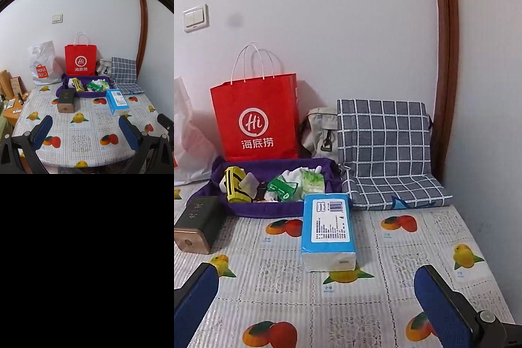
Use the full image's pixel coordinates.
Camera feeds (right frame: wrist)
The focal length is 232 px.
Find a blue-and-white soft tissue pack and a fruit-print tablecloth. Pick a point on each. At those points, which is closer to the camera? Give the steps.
Blue-and-white soft tissue pack: pixel (328, 235), depth: about 38.8 cm
Fruit-print tablecloth: pixel (350, 319), depth: about 31.5 cm
Compare the depths: 31.5 < 38.8
Closer to the camera: fruit-print tablecloth
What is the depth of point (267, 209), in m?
0.502
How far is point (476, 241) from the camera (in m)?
0.571
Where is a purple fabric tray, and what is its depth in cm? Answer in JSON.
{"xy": [252, 208], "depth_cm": 50.3}
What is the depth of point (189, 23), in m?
0.493
